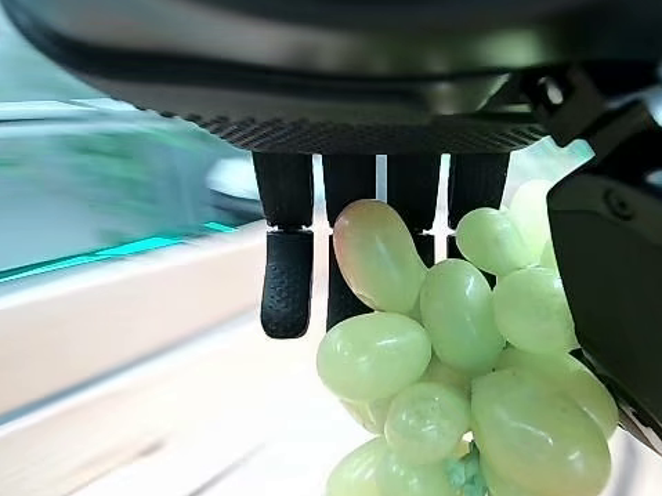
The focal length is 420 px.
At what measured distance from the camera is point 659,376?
2.53 inches

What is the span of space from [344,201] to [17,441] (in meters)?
0.271

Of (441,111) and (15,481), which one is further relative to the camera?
(15,481)

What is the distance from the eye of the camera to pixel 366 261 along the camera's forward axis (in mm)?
99

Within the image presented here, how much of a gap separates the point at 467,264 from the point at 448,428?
37 millimetres

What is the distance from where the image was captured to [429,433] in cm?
8.1

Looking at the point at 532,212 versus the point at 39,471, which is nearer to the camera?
the point at 532,212

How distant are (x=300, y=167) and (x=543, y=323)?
0.244 ft

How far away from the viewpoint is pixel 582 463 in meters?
0.071

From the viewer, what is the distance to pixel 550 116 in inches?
2.43

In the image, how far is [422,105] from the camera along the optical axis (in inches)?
2.40

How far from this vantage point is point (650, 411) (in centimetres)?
6.9

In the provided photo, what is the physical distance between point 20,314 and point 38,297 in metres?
0.013

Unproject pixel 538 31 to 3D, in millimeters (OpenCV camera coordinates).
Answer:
(25, -26, 50)

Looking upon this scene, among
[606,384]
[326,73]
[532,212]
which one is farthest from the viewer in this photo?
[532,212]

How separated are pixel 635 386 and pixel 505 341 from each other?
2.6 centimetres

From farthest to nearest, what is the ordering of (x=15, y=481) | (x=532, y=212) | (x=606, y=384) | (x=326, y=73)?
1. (x=15, y=481)
2. (x=532, y=212)
3. (x=606, y=384)
4. (x=326, y=73)

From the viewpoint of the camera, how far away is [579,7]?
0.158 feet

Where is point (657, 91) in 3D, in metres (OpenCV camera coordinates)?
(0.043, -0.020, 0.053)

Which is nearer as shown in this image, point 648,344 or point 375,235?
point 648,344

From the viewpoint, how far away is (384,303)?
10.0 centimetres

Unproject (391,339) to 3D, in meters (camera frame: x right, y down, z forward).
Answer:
(0.013, 0.020, 0.089)
